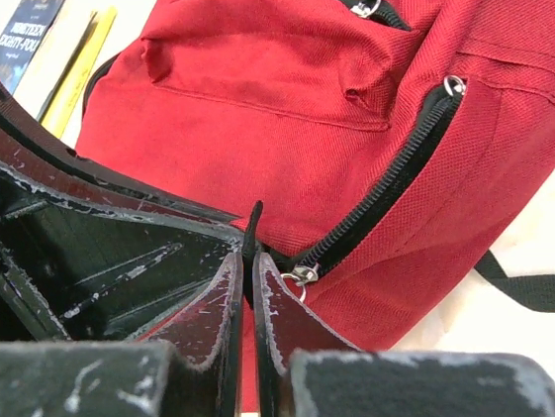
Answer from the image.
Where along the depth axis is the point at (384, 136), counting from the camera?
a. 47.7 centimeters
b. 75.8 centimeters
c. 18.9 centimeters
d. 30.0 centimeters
c. 18.9 centimeters
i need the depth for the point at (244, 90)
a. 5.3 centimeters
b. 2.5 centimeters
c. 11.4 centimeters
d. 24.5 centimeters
d. 24.5 centimeters
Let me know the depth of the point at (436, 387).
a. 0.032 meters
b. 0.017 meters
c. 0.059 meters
a. 0.032 meters
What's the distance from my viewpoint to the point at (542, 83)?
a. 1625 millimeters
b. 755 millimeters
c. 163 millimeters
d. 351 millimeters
c. 163 millimeters
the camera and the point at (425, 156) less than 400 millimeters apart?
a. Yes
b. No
a. Yes
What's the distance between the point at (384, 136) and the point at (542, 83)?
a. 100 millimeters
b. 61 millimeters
b. 61 millimeters
